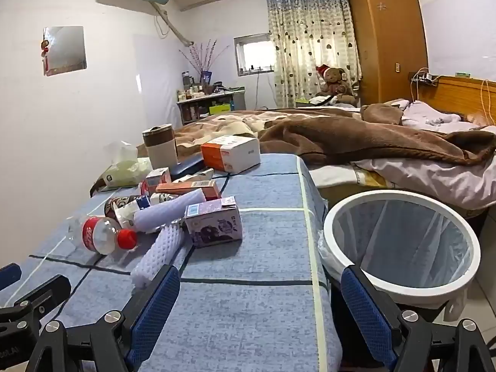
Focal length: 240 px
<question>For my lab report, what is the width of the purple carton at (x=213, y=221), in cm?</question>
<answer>7.1</answer>
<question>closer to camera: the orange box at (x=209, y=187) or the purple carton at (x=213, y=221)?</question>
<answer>purple carton</answer>
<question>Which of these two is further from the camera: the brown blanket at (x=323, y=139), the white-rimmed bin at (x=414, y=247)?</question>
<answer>brown blanket</answer>
